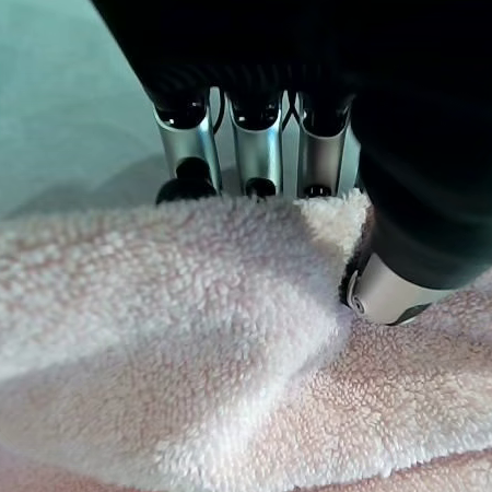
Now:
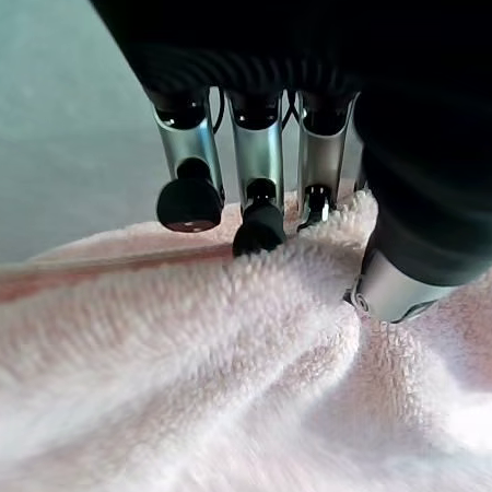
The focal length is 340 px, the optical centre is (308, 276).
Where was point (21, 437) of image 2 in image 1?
out of view
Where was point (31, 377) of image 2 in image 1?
out of view
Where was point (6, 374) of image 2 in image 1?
out of view
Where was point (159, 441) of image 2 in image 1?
out of view
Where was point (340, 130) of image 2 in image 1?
on the gripper
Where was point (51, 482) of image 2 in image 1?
out of view
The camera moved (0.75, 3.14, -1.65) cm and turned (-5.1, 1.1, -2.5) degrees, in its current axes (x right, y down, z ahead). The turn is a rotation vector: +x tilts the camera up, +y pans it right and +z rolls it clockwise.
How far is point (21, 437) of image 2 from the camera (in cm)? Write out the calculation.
Same point in image 1: out of view, so can't triangulate
Depth by eye ≈ 11.9 cm
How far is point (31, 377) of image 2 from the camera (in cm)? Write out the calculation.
Same point in image 1: out of view, so can't triangulate
Depth by eye ≈ 11.9 cm
